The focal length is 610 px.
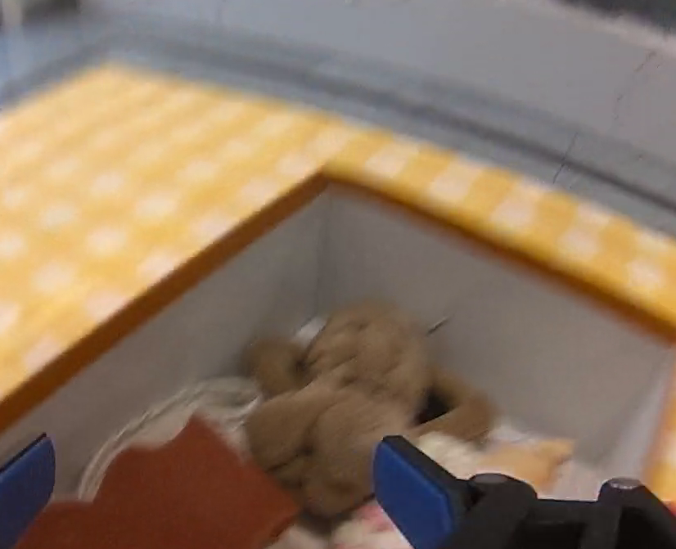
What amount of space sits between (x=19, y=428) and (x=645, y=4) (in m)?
1.756

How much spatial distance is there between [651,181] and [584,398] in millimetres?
1258

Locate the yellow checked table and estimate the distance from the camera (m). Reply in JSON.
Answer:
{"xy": [79, 222], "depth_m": 0.449}

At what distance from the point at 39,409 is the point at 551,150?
1384 mm

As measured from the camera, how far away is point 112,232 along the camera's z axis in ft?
1.440

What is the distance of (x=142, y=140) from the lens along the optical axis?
55.2 centimetres

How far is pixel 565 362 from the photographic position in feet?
0.954

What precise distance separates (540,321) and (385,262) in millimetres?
89

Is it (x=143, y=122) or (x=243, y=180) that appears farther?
(x=143, y=122)

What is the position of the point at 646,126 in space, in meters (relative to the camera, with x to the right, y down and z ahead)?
(0.801, -0.372, 1.388)

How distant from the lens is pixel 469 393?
282 millimetres

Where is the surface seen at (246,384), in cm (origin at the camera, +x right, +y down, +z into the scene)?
(-4.4, 5.4, 29.5)

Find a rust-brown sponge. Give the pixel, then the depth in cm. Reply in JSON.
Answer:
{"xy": [161, 516], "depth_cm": 21.1}

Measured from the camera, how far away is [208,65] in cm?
168.3

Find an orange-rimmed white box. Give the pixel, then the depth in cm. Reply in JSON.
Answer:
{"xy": [497, 271], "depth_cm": 28.9}

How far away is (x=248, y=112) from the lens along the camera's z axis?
59.6cm

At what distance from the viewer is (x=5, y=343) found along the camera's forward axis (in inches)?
13.55

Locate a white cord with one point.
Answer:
(161, 410)

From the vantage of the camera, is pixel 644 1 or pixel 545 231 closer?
pixel 545 231

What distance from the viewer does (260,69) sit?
1660 millimetres

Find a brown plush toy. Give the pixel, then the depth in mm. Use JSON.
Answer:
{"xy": [349, 393], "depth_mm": 246}

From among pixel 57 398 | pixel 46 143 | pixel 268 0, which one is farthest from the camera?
pixel 268 0
